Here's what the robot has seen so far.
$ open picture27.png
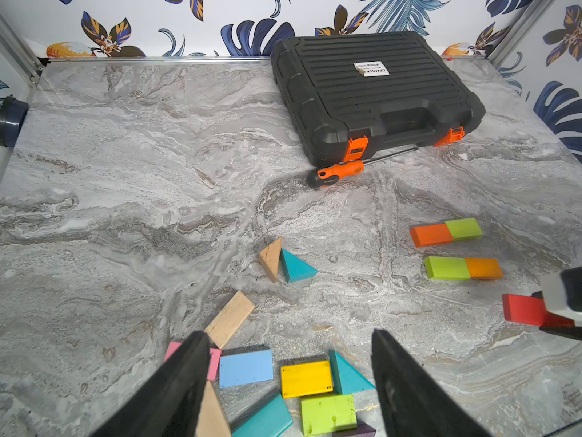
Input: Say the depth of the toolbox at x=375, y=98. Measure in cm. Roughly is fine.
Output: 43
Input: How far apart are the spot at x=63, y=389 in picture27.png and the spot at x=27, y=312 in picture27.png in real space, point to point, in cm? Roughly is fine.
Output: 10
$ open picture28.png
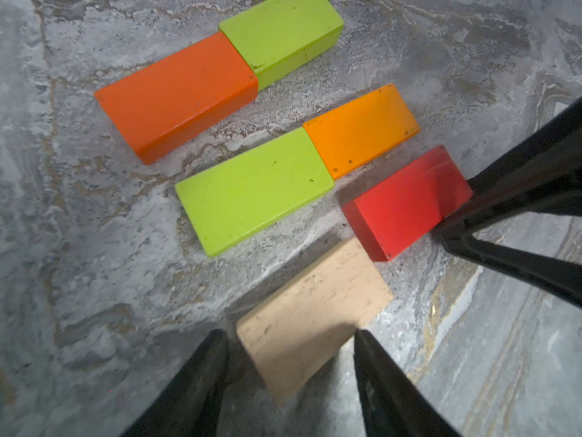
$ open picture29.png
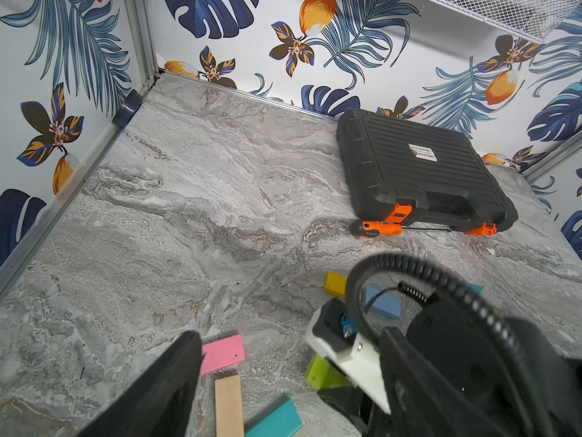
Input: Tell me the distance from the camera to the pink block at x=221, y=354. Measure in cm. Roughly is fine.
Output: 31
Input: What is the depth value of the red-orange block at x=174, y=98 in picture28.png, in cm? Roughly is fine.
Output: 9
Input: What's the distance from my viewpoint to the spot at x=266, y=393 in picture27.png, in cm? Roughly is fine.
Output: 29
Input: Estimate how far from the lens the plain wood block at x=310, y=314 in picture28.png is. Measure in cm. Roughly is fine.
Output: 9
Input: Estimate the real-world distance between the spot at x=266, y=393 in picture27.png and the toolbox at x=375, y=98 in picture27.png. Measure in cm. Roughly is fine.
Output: 46
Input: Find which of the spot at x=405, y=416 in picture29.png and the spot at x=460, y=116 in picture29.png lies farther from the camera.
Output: spot at x=460, y=116 in picture29.png
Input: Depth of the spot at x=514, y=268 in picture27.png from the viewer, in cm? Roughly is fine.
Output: 40
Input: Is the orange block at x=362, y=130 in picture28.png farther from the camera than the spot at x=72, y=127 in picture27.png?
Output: no
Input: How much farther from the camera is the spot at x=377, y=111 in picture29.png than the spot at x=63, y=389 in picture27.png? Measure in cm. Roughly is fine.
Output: 42
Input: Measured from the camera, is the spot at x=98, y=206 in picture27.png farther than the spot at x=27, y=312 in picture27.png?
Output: yes
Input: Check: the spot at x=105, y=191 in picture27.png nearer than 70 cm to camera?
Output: yes
